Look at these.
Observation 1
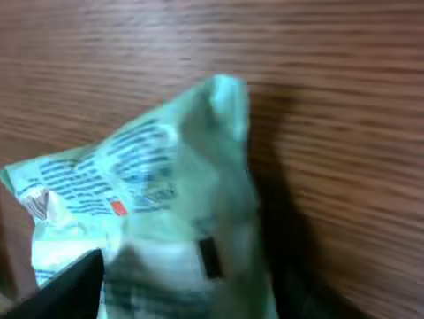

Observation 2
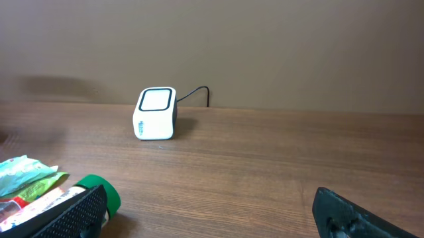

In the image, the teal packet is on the left.
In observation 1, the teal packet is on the left.
